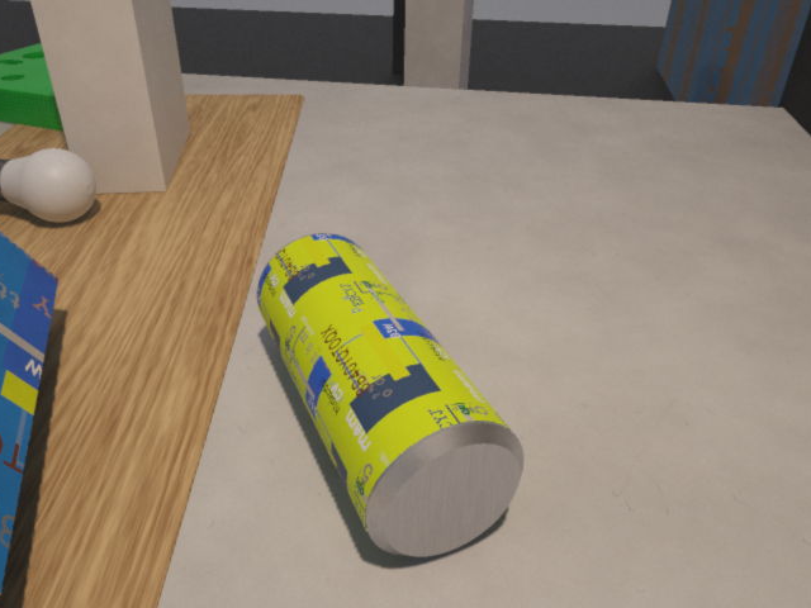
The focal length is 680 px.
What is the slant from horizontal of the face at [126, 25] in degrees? 90 degrees.
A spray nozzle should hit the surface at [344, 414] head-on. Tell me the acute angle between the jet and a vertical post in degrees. 57 degrees.
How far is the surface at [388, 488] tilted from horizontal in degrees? 68 degrees.
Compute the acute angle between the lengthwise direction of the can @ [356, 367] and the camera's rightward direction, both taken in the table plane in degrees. 65 degrees.
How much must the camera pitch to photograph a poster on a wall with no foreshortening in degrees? 33 degrees.
